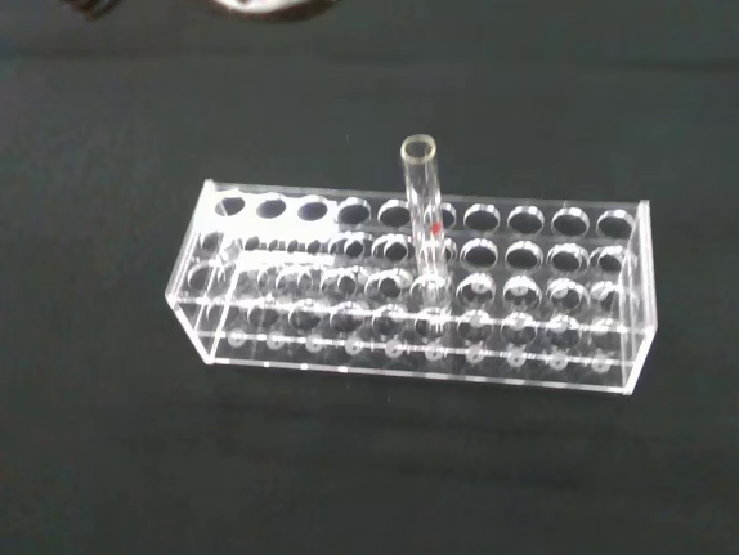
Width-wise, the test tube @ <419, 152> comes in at 1.6 centimetres.
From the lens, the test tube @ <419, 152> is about 36.8 centimetres away.
